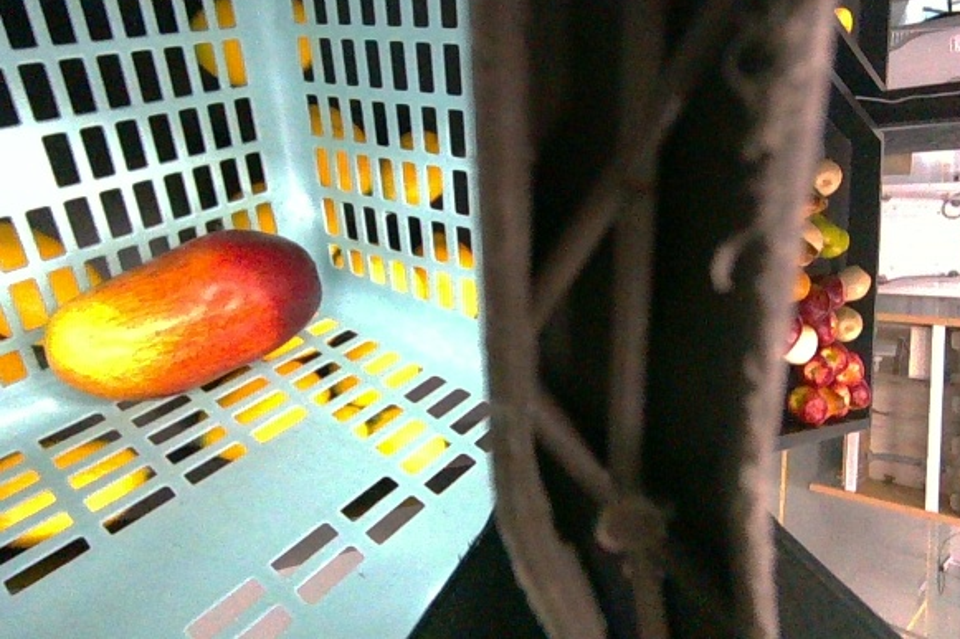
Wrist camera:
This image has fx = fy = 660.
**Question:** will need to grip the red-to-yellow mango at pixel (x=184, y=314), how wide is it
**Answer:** I'd say 5.4 centimeters.

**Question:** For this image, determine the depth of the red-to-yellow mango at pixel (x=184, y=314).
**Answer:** About 25.5 centimeters from the camera.

